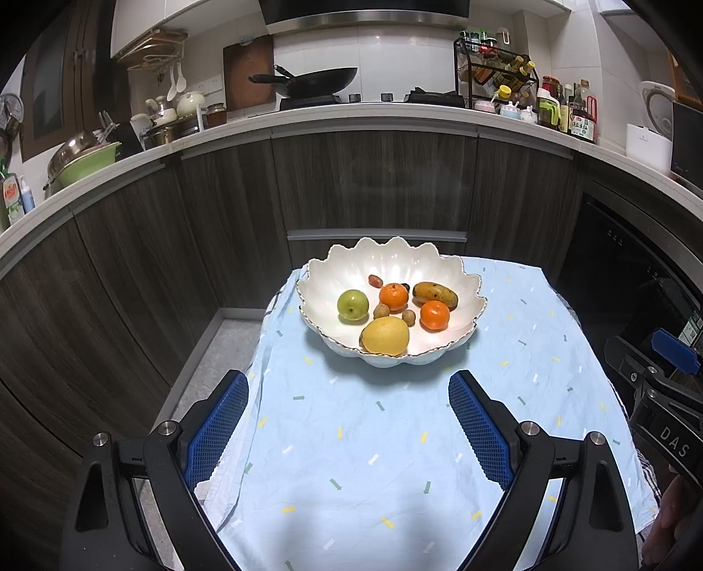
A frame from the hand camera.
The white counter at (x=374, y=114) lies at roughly twenty-three inches from the camera.
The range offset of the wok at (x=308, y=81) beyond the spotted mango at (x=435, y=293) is eleven inches.
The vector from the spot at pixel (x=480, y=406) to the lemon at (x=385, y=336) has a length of ten inches.
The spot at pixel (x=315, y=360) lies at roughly fourteen inches from the camera.
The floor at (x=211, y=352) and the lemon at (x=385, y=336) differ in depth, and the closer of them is the lemon.
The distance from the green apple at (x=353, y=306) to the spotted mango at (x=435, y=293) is five inches.
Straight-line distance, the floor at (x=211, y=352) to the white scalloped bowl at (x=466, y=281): forty inches.
